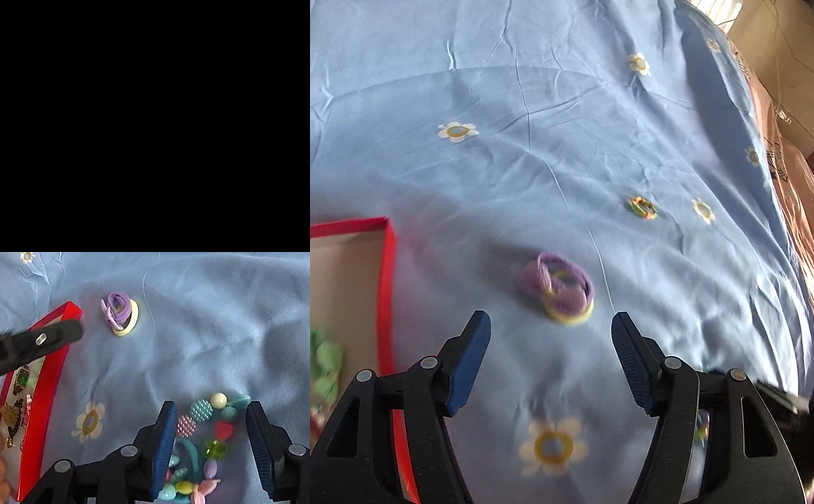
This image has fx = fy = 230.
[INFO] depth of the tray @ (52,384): 278 mm
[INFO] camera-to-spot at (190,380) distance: 150 mm
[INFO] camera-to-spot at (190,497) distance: 113 mm
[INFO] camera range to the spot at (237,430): 112 mm
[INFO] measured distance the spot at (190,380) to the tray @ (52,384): 204 mm
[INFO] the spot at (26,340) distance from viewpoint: 133 mm
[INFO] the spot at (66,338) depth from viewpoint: 167 mm
